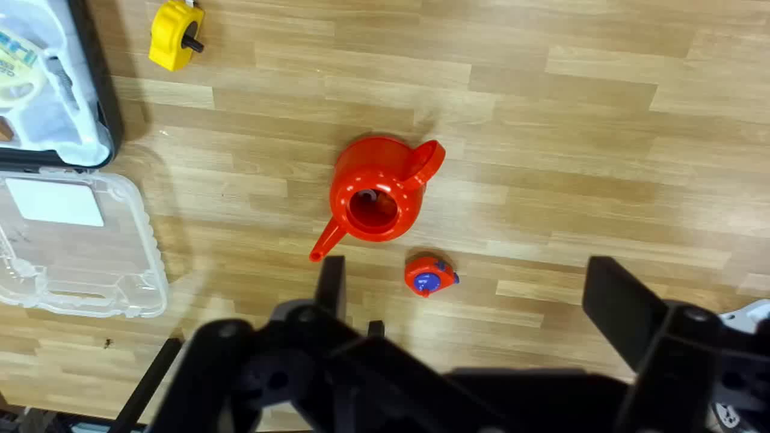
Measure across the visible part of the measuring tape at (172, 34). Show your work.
Physical span ~ 4.4 cm
Edge pixels: (150, 35), (197, 36)
Span in the image = sqrt((197 - 150)**2 + (36 - 35)**2) = 47 px
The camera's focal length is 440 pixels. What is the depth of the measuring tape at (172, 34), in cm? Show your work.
Depth = focal length * physical span / span in the image = 440 * 4.4 / 47 = 41.2 cm
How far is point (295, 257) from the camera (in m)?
0.63
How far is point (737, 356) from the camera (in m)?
0.11
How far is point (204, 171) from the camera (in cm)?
56.7
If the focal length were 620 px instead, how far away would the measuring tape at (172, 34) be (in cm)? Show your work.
Depth = focal length * physical span / span in the image = 620 * 4.4 / 47 = 58.0 cm
